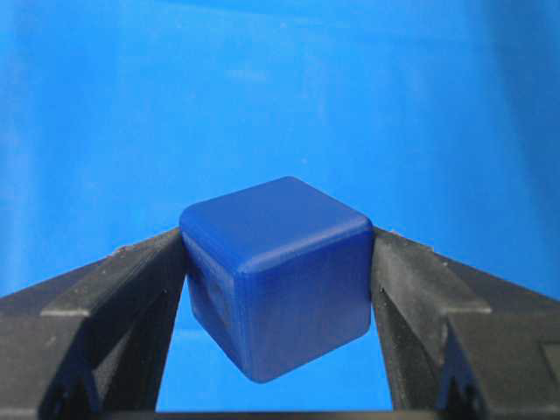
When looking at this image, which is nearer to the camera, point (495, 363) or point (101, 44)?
point (495, 363)

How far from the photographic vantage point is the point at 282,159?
45.9 cm

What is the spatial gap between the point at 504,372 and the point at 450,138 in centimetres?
44.3

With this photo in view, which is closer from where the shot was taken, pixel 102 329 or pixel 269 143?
pixel 102 329

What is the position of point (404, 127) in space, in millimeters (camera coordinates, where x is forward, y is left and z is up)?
(490, -110, 77)

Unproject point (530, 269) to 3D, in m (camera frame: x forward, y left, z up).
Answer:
(0.468, -0.209, -0.044)

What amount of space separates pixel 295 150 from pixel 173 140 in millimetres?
98

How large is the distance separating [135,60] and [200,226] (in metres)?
0.362

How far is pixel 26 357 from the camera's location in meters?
0.079

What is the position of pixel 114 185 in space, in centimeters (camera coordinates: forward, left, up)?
(42.5, 12.2, 2.4)

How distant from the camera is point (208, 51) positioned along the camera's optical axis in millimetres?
479

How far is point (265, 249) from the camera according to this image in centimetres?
12.6

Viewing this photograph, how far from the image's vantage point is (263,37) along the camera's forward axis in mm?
493

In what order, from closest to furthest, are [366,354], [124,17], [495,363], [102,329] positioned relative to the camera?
[495,363], [102,329], [366,354], [124,17]

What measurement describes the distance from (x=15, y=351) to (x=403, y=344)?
7.8 centimetres

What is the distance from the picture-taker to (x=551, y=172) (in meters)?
0.503

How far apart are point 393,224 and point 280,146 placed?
4.36 inches

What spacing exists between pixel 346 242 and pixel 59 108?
0.366m

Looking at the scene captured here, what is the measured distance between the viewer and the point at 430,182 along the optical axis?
477mm

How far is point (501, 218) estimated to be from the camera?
47.9 cm

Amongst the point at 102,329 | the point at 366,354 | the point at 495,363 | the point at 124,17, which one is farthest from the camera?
the point at 124,17

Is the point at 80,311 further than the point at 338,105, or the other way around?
the point at 338,105

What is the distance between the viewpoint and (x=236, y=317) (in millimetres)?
131
